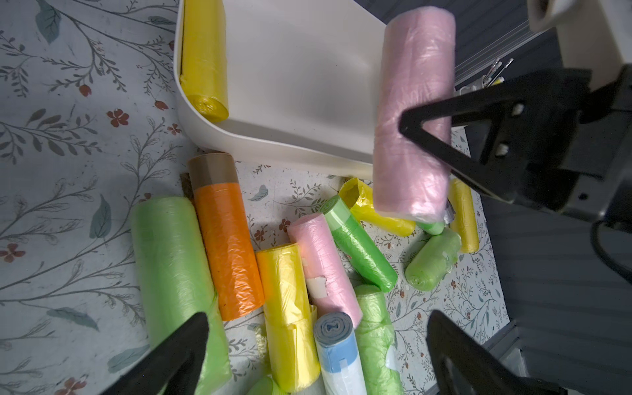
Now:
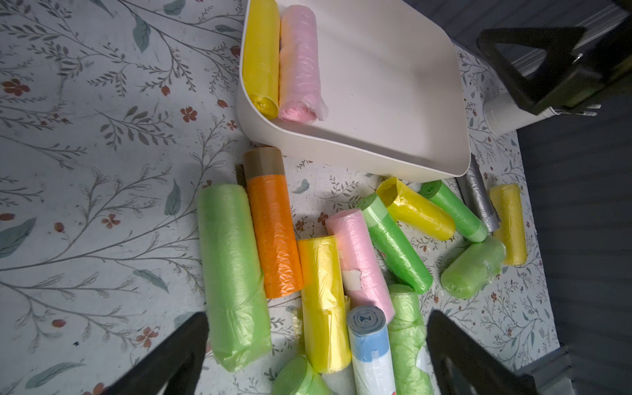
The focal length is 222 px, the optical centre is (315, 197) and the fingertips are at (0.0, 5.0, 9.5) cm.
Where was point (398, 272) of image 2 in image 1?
[364, 273]
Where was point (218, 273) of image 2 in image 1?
[160, 301]
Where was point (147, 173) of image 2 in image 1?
[63, 190]
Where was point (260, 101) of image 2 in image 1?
[206, 102]
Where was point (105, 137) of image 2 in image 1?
[0, 148]
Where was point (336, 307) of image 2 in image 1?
[301, 319]
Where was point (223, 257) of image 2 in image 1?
[165, 282]
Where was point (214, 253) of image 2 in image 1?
[154, 279]
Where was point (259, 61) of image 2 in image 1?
[201, 57]
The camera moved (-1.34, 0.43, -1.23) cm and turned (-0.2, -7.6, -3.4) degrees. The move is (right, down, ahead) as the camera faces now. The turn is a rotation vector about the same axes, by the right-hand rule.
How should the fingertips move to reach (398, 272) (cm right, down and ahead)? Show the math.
In image 1: (364, 273)
Lens distortion: small
With the camera's turn undone = (364, 273) rotated by (0.2, 7.6, 3.4) degrees = (391, 279)
Parallax in x = 391 - 398 = -7 px, too small to triangulate
Depth ≈ 31.3 cm
Right of the camera ≈ 11.7 cm
Down from the camera ≈ 9.9 cm
From the fingertips = (right, down, depth) - fingertips = (11.7, 9.9, 31.3) - (0.0, 5.0, 9.5) = (11.7, 4.9, 21.8) cm
Would closing now pinch that exact spot? no
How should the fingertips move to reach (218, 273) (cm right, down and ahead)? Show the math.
In image 1: (160, 301)
Lens distortion: small
With the camera's turn undone = (160, 301) rotated by (0.2, 7.6, 3.4) degrees = (195, 284)
Parallax in x = 195 - 218 = -23 px
Pixels from centre = 195 - 315 = -120 px
Depth = (focal length × move right - pixels from centre × move ahead) / parallax = (222 × (-1.34) - (-120) × (-1.23)) / (-23) = (-297.48 - 147.6) / (-23) = -445.08 / (-23) = 19.4 cm
Right of the camera ≈ -8.4 cm
Down from the camera ≈ 6.2 cm
From the fingertips = (right, down, depth) - fingertips = (-8.4, 6.2, 19.4) - (0.0, 5.0, 9.5) = (-8.4, 1.2, 9.9) cm
Would closing now pinch that exact spot? no
